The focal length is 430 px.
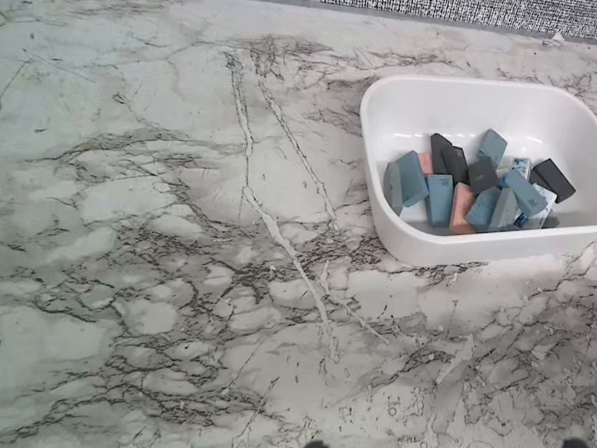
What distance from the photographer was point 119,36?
1.502 feet

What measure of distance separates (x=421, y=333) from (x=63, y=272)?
9.66 inches

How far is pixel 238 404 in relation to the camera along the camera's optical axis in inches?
11.99

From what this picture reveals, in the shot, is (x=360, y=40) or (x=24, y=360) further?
(x=360, y=40)

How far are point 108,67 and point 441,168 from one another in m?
0.299

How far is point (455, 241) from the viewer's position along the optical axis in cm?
28.8

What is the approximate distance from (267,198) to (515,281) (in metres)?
0.222

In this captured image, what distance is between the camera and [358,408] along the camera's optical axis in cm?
30.0

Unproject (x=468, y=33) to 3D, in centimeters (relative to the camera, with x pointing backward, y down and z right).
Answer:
(-50.5, -22.8, 21.2)

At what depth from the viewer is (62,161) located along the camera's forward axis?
15.35 inches

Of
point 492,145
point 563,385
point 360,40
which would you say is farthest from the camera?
point 360,40

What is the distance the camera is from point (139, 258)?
1.156 feet

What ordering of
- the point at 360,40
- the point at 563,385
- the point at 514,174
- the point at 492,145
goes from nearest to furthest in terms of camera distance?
1. the point at 563,385
2. the point at 514,174
3. the point at 492,145
4. the point at 360,40

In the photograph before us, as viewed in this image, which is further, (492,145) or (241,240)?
(492,145)

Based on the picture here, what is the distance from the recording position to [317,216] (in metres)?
0.372

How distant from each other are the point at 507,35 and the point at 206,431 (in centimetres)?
52.2

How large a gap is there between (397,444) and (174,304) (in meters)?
0.176

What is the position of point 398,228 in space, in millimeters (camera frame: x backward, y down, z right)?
(-296, 3, 70)

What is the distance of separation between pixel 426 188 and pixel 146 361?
9.15 inches

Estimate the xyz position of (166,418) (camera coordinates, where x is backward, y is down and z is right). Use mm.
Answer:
(-302, 110, -73)

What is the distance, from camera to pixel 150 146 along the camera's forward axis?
1.309 ft

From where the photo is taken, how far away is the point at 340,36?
0.481 m

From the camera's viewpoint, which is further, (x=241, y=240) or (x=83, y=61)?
(x=83, y=61)
